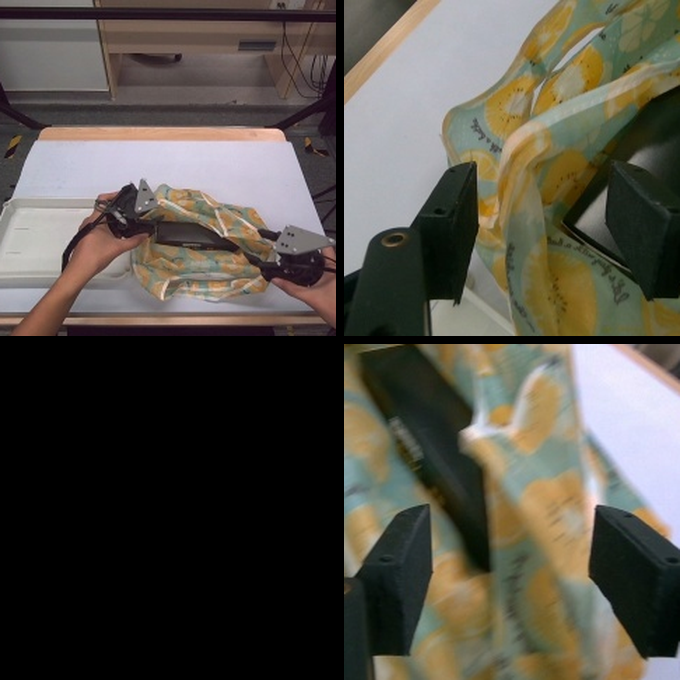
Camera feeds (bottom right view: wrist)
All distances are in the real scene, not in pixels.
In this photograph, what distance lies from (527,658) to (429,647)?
48 millimetres

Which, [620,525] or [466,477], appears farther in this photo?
[466,477]

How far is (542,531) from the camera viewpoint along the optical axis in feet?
0.495

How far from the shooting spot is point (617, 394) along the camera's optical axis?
1.276 feet

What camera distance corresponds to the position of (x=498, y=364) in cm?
20.5

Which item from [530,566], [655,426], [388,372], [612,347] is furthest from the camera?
[612,347]

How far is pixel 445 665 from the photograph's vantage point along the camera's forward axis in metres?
0.159

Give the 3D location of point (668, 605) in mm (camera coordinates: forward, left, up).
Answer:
(76, -35, -21)

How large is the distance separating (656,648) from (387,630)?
0.063 meters

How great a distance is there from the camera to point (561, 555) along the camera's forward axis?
142 mm

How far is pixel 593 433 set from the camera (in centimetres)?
33.2

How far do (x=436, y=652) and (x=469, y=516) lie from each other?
2.77 inches

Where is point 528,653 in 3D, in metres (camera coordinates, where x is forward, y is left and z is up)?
(0.163, -0.008, -0.070)

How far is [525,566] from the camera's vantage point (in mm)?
160

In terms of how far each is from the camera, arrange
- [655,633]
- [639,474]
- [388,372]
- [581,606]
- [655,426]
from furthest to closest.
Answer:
[655,426], [639,474], [388,372], [581,606], [655,633]

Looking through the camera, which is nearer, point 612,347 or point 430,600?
point 430,600

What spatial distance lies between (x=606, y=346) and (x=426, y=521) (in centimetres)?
45.3

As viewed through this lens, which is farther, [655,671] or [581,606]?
[655,671]

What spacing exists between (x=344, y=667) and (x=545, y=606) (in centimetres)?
11.9

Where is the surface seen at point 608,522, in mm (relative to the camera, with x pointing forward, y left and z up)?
(95, -27, -3)

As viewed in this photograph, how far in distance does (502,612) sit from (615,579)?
0.087 meters

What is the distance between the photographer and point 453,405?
0.216 meters

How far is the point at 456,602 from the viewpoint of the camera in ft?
0.552
